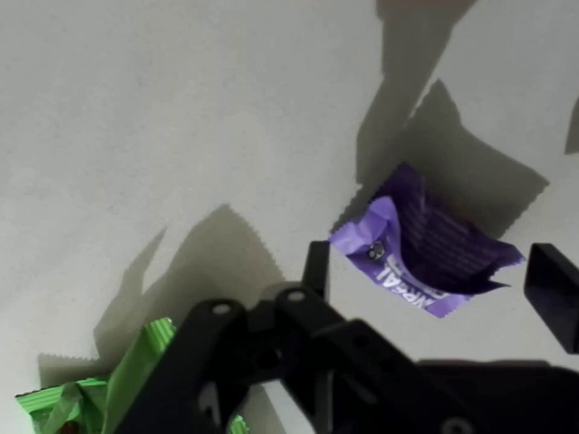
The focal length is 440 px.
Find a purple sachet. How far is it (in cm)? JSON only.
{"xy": [424, 254], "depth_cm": 16.8}
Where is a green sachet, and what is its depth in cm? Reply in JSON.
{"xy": [81, 407], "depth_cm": 16.9}
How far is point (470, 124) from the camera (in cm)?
17.1
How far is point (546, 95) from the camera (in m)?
0.171
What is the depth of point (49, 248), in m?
0.171
